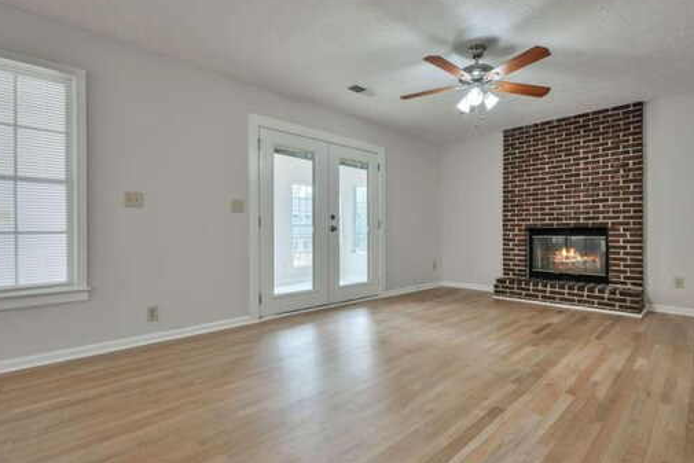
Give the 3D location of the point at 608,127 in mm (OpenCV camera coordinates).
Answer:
(3266, -1302, 4327)

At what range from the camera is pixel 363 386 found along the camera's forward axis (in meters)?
2.29

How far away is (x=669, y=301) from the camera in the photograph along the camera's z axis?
12.9 feet

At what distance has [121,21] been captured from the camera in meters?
2.86

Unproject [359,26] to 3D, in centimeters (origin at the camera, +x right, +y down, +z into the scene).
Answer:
(11, -151, 272)

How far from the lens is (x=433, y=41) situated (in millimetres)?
2865

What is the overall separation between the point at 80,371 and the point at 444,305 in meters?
3.60

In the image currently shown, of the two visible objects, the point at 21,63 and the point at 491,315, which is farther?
the point at 491,315

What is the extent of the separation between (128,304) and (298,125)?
246 centimetres

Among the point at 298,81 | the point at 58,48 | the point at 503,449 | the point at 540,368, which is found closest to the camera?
the point at 503,449

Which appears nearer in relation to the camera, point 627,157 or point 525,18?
point 525,18

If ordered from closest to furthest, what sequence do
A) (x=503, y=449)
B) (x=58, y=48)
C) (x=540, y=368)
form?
(x=503, y=449), (x=540, y=368), (x=58, y=48)

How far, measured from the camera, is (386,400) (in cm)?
209

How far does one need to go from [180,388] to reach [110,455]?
2.24ft

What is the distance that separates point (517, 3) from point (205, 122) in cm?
281

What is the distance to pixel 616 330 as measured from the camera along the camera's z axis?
3290 mm

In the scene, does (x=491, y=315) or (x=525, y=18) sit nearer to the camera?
(x=525, y=18)

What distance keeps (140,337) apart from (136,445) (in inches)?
66.4

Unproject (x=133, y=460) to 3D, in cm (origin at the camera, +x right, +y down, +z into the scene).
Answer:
(-88, 97, 164)

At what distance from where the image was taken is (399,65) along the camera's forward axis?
3.31 m

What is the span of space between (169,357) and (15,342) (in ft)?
3.19

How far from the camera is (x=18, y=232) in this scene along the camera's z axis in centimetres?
278

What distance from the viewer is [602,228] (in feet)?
14.4
